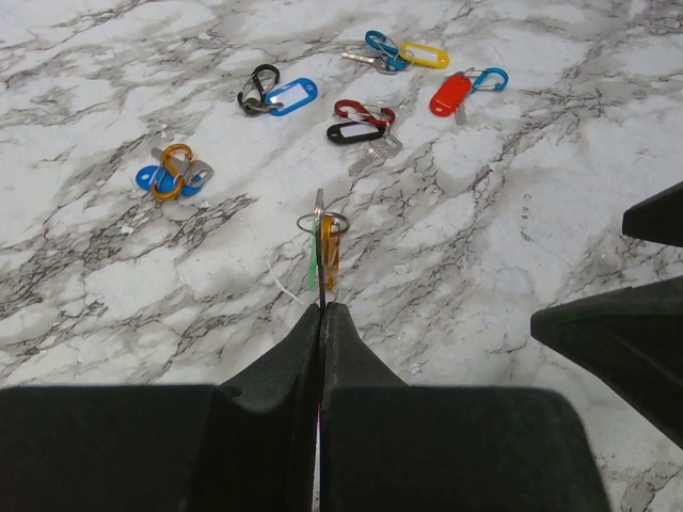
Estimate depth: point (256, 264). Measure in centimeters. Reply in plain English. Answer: Roughly 28.4 centimeters from the viewpoint.
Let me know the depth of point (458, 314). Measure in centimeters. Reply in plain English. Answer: It's roughly 27.8 centimeters from the lens.
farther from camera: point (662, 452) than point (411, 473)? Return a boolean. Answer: true
